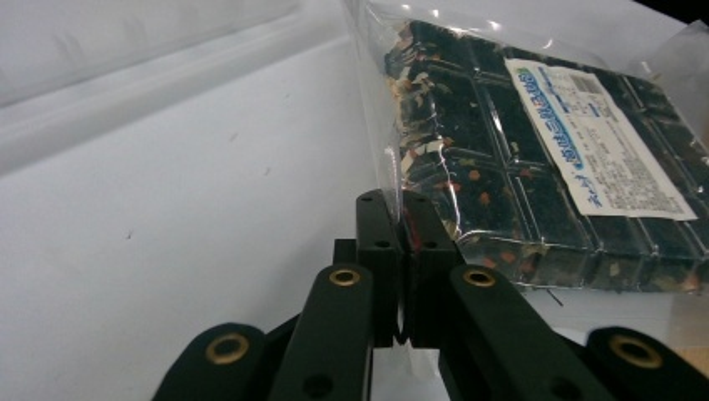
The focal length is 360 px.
- Judge whether the white printed label located at <596, 142> lies more than 30 cm away from the camera.
- No.
- How much distance separates the camera from pixel <447, 176>? Reply in plain English.
- The range from the camera to pixel <447, 176> is 11.7 cm.
- Is pixel <641, 57> farther from the camera than pixel <328, 139>, or is it the other way around? Reply in plain English.
- Depth comparison of pixel <641, 57> and pixel <328, 139>: the farther is pixel <641, 57>.
- How far is pixel <497, 106> from me, looking through this camera? Reply in plain English.
- From where the picture was taken, pixel <497, 106> is about 16.2 cm away.
